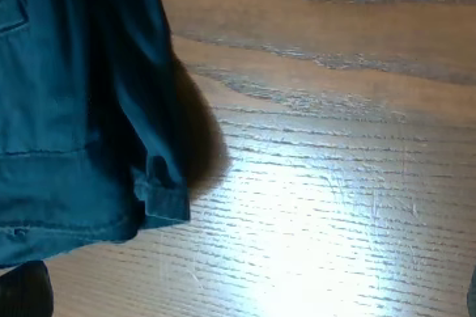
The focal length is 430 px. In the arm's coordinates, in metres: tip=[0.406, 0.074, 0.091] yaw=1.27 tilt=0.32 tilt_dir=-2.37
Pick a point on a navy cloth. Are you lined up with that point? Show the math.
Navy cloth: pixel (15, 155)
Going straight down, the gripper lands at: (322, 157)
Error right in the image ≈ -0.144 m
Error up in the image ≈ -0.004 m
Image right, in the arm's axes = (cos(yaw), sin(yaw)) = (cos(1.27), sin(1.27)) = (0.296, 0.955)
Image up, in the arm's axes = (-sin(yaw), cos(yaw)) = (-0.955, 0.296)
Move = error right × image right + error up × image up = -0.144 × (0.296, 0.955) + (-0.004) × (-0.955, 0.296) = (-0.039, -0.139) m
Goal = tip + move = (0.406, 0.074) + (-0.039, -0.139) = (0.367, -0.065) m
Length of the move = √((-0.039)² + (-0.139)²) = 0.144 m
Lined up (within 0.02 m)? 0.144 ≥ 0.02, so no
